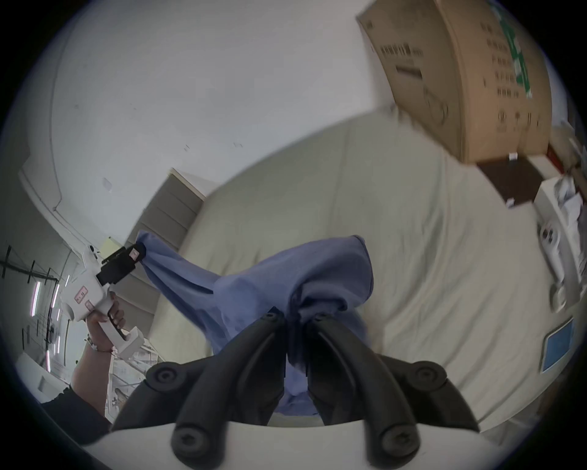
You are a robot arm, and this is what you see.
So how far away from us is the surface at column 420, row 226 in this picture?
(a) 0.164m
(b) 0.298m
(b) 0.298m
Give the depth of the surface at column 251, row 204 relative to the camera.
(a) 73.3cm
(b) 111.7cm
(a) 73.3cm
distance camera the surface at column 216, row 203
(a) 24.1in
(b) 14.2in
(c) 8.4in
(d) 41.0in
(d) 41.0in
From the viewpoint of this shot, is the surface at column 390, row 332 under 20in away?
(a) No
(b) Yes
(b) Yes
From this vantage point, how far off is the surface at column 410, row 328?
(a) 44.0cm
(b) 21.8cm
(b) 21.8cm
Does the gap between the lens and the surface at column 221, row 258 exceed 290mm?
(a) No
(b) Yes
(b) Yes
